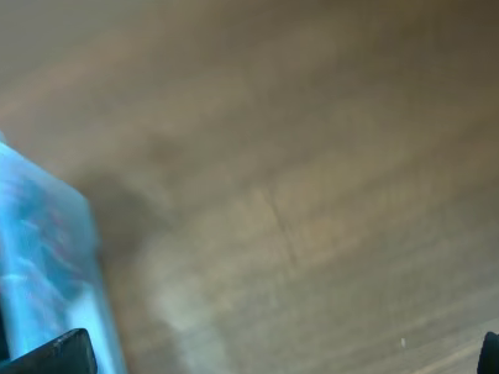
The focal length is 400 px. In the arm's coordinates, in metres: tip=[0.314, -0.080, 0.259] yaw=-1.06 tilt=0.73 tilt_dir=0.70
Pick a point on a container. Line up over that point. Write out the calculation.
Container: pixel (41, 267)
Where the gripper would land: (348, 328)
Offset right in the image ≈ -0.252 m
Offset up in the image ≈ 0.047 m
Image right, in the arm's axes = (cos(yaw), sin(yaw)) = (cos(-1.06), sin(-1.06)) = (0.489, -0.872)
Image up, in the arm's axes = (-sin(yaw), cos(yaw)) = (0.872, 0.489)
Move = offset right × image right + offset up × image up = -0.252 × (0.489, -0.872) + 0.047 × (0.872, 0.489) = (-0.082, 0.243) m
Goal = tip + move = (0.314, -0.080) + (-0.082, 0.243) = (0.232, 0.163) m
Length of the move = √((-0.082)² + 0.243²) = 0.256 m
Lined up before moving (within 0.02 m)? 0.256 ≥ 0.02, so no
